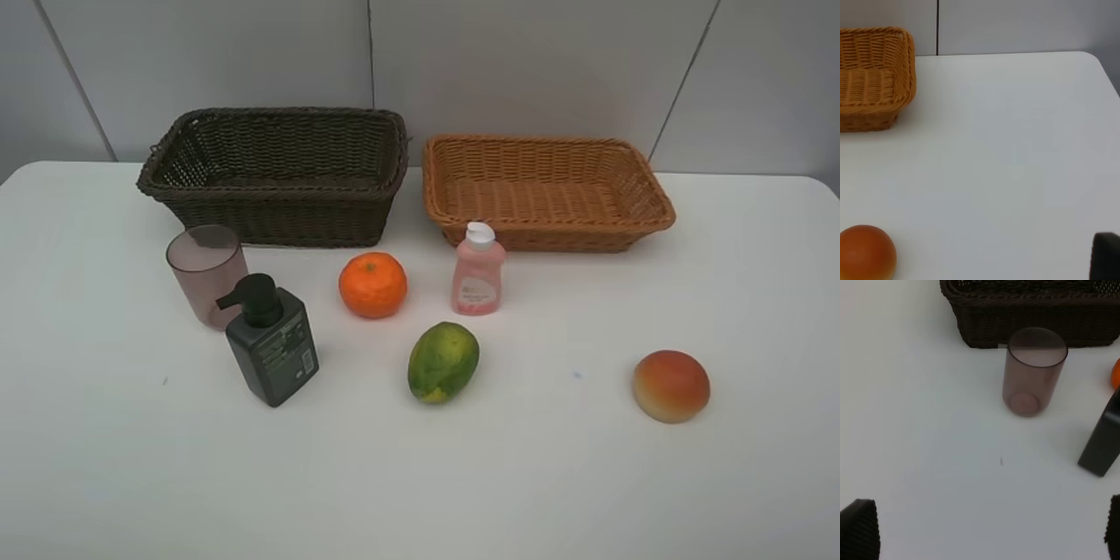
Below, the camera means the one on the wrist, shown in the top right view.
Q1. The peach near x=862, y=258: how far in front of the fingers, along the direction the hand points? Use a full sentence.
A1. In the gripper's forward direction, the gap from the tips to the peach near x=862, y=258 measures 20.3 cm.

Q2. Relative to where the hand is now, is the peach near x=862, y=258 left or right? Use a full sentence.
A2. To center on the peach near x=862, y=258, the arm must translate left.

